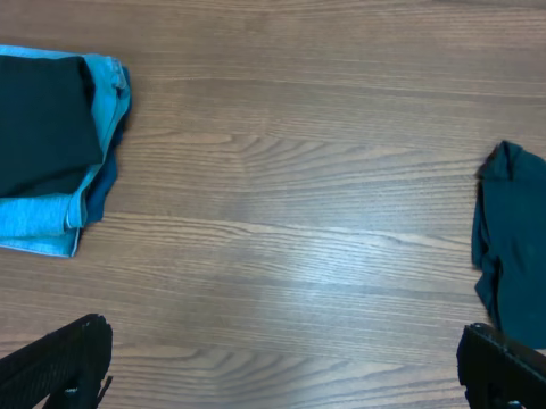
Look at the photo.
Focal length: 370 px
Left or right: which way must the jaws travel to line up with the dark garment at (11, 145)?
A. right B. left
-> B
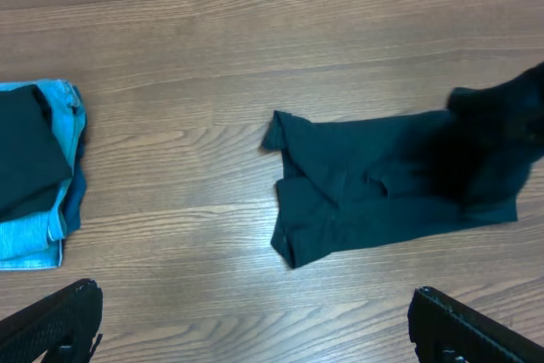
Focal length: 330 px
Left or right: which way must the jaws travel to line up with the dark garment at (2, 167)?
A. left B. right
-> A
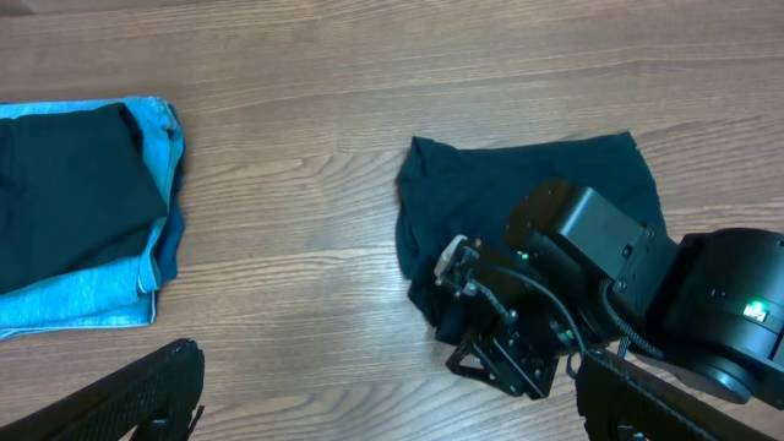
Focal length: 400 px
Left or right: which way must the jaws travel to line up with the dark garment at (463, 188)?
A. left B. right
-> B
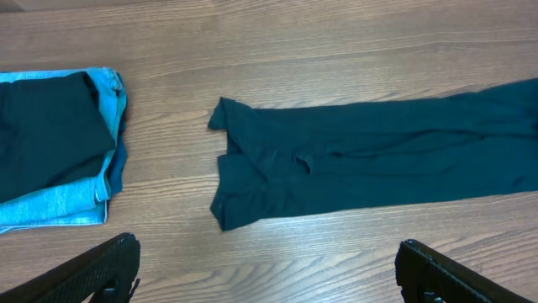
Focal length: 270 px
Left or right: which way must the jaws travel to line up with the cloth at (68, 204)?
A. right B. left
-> B
